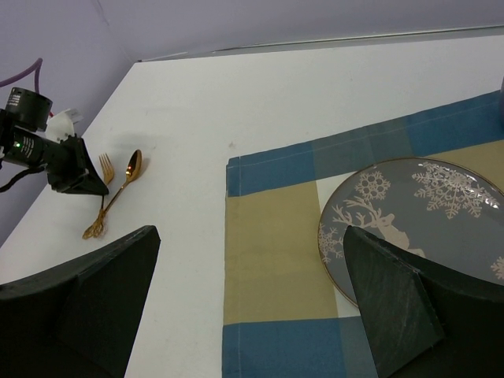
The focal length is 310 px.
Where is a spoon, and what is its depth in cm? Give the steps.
Pixel: (95, 230)
Edges: (91, 236), (141, 155)
Span in the image = sqrt((141 - 91)**2 + (236 - 155)**2) = 95 px
Actual span ~ 18.3 cm
Distance from the camera = focal length * actual span / span in the image = 310 * 18.3 / 95 = 59.7 cm
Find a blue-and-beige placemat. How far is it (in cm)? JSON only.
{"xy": [291, 327], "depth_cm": 36.6}
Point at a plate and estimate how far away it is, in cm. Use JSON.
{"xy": [429, 206], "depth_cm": 37.3}
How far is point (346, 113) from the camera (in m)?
0.508
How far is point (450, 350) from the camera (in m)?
0.068
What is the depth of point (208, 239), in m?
0.482
